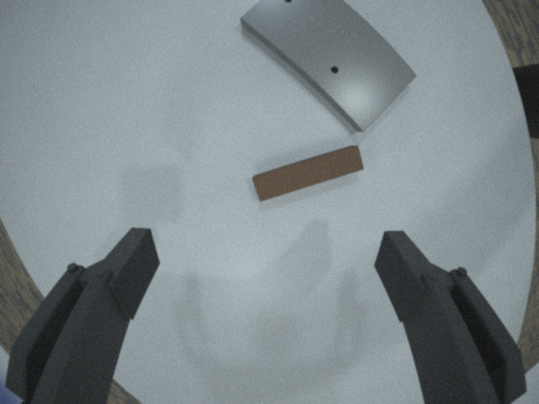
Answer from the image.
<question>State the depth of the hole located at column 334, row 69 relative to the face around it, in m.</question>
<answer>around 0.007 m</answer>
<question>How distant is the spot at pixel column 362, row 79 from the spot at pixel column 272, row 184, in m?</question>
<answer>around 0.087 m</answer>
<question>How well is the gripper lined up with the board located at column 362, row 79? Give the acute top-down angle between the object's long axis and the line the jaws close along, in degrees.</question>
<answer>around 43 degrees</answer>
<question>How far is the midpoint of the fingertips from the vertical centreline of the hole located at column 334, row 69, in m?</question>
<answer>around 0.100 m</answer>
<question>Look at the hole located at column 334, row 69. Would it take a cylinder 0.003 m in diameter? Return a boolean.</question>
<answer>true</answer>
